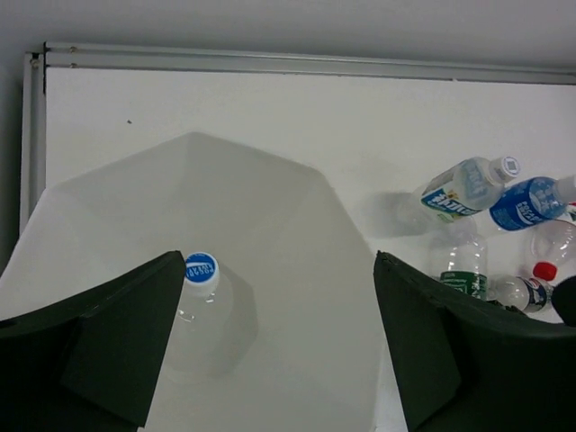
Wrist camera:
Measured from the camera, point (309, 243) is 28.5 centimeters away.
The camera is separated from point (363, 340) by 23.4 centimeters.
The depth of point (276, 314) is 40.1 centimeters.
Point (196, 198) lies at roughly 28.2 centimeters from the camera.
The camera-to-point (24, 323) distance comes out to 7.6 centimeters.
